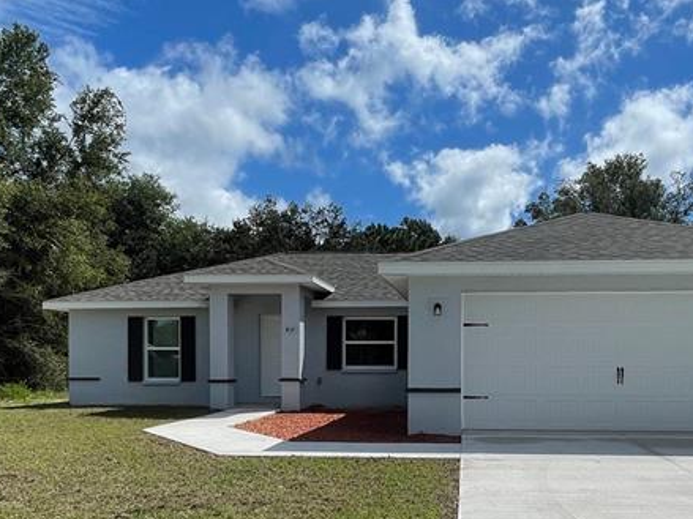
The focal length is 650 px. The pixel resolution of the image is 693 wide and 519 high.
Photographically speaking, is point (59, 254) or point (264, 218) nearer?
point (59, 254)

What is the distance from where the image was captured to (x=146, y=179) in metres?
37.6

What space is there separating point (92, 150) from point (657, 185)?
26.3 m

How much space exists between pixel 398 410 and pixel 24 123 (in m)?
18.1

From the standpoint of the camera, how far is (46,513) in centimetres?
576

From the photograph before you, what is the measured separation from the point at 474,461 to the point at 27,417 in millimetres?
9928

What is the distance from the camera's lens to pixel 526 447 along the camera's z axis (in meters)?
8.52

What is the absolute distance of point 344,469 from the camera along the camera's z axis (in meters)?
7.29

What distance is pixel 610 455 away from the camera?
25.4 ft

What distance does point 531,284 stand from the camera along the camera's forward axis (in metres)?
9.99

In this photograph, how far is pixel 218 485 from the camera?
21.9 ft

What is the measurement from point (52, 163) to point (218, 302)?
59.9 feet

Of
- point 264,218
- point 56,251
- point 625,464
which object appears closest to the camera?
point 625,464

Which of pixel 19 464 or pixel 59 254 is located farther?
pixel 59 254

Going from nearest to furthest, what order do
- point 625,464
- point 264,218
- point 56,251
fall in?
point 625,464 < point 56,251 < point 264,218

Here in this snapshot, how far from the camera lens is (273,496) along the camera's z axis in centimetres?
612

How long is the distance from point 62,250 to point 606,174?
985 inches

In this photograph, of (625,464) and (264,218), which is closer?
(625,464)

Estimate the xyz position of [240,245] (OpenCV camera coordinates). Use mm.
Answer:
(-5542, -363, 38118)

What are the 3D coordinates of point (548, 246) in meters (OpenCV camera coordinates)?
(3.31, -0.15, 10.31)

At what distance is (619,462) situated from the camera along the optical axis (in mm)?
7218

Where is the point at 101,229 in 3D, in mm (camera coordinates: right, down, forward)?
(-9801, -836, 29251)

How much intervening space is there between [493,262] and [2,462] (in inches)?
276
